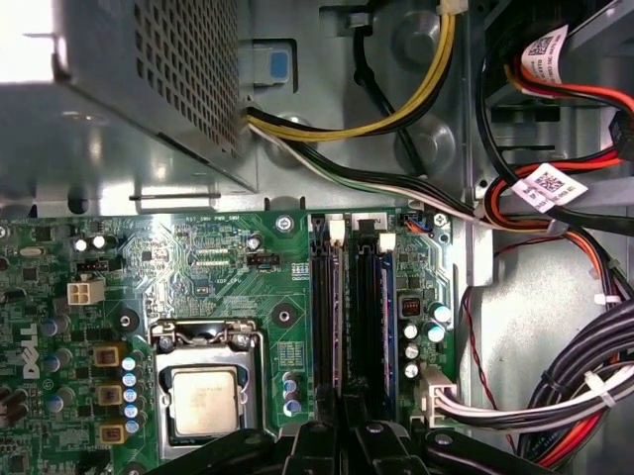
<question>Can you tell how far the processor socket is from the camera?</question>
<answer>18.1 centimeters</answer>
<question>Length of the straight line joining the spot at (394, 181) and the spot at (73, 361)?</question>
<answer>17.4 centimeters</answer>
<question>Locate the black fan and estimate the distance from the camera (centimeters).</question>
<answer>not in frame</answer>
<question>Do you have the green motherboard in sight? True or false?</question>
<answer>true</answer>
<question>How far away does the spot at (334, 434) sit from the point where this was shot?</question>
<answer>10.2 centimeters</answer>
